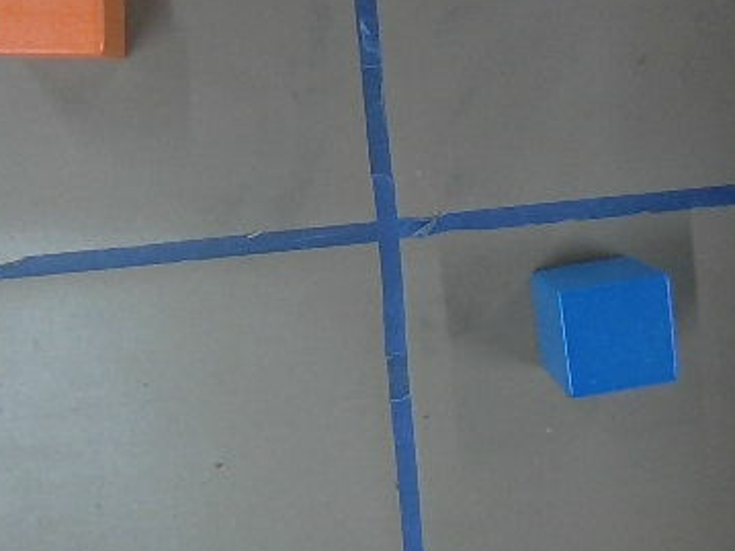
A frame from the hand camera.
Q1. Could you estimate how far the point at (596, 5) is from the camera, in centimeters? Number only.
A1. 44.3

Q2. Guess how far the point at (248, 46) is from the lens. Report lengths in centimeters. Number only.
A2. 43.6

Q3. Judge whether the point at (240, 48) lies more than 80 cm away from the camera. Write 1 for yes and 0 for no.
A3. 0

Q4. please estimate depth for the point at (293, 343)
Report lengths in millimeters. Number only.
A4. 462

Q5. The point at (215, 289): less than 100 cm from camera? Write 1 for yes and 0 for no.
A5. 1

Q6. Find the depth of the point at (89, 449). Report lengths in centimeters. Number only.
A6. 46.5

